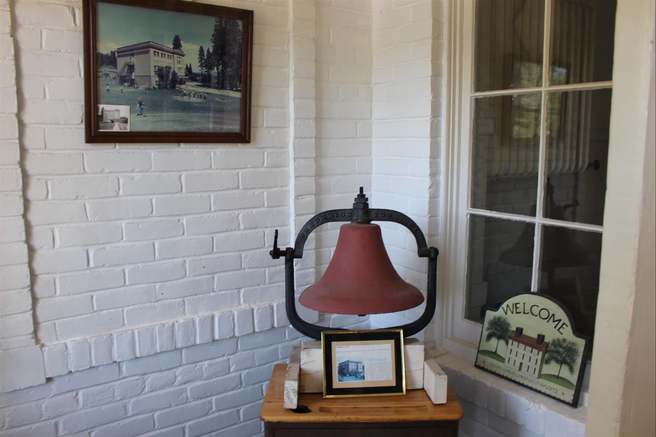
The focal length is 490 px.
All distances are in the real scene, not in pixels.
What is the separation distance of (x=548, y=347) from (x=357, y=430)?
2.50 feet

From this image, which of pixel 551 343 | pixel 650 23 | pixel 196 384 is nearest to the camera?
pixel 650 23

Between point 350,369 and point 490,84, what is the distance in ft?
4.20

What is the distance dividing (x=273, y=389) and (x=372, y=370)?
0.36 metres

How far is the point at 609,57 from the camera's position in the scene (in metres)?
1.61

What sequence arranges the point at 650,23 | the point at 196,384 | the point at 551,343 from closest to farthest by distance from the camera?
the point at 650,23, the point at 551,343, the point at 196,384

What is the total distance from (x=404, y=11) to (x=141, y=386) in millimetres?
1950

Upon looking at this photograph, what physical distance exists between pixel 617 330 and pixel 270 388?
112 centimetres

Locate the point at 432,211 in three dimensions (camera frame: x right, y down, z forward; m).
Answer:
(0.46, -0.03, 2.13)

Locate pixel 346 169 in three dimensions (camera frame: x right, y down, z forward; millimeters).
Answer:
(88, -238, 2330)

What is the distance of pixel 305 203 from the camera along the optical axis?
2.20m

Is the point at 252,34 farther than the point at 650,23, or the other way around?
the point at 252,34

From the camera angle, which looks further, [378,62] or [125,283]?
[378,62]

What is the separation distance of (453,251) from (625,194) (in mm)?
1031

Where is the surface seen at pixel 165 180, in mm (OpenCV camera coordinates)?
(-642, -150, 1915)

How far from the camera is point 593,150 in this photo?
5.47 feet

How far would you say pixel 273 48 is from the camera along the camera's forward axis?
2082mm

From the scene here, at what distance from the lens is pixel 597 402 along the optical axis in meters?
1.26

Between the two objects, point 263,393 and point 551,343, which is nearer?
point 551,343

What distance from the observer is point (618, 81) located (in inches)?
45.6

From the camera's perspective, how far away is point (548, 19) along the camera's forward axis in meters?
1.78

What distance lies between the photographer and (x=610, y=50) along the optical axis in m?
1.61

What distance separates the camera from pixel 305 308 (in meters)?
2.24
